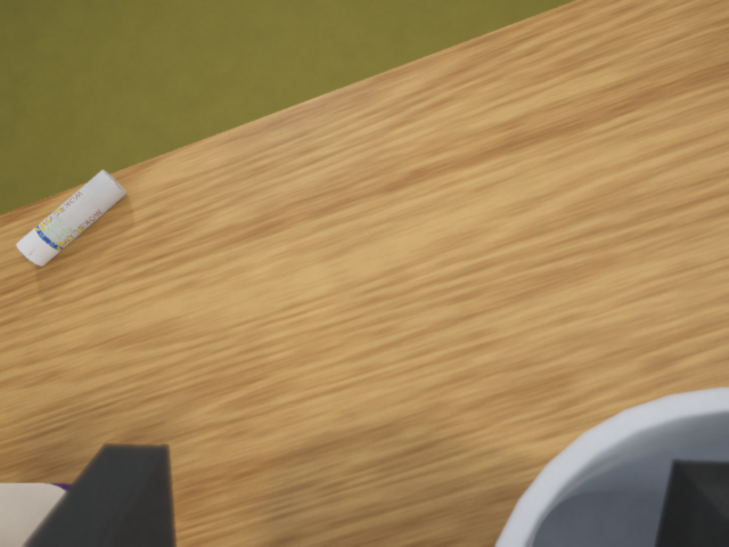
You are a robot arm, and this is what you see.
I'd like the distance from the camera to the battery at pixel (x=71, y=219).
Answer:
Roughly 24.4 cm.
distance camera the point at (x=268, y=345)
Answer:
Roughly 21.6 cm.
Along the viewing direction, how far away is the point at (x=620, y=367)?
Answer:
Roughly 18.6 cm.
